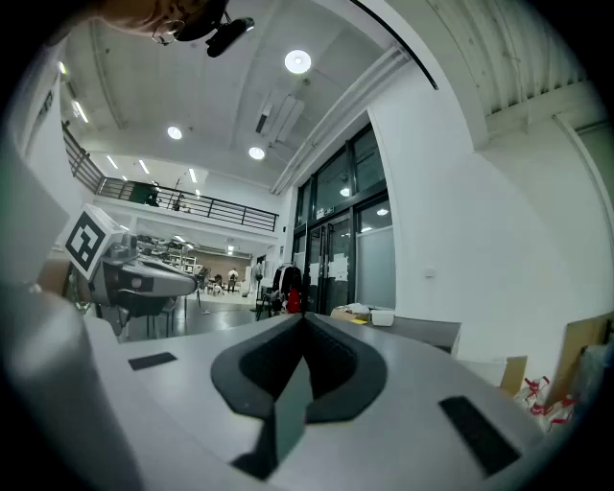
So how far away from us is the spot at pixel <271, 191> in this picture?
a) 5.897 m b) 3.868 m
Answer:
a
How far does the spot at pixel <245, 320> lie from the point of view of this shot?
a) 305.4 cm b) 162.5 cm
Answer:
a
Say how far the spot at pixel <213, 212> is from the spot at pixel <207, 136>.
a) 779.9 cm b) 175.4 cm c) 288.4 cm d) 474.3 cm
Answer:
c
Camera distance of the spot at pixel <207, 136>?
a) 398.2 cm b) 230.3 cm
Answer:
a
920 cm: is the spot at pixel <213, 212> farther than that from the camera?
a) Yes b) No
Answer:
b
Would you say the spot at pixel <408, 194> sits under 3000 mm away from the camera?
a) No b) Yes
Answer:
b
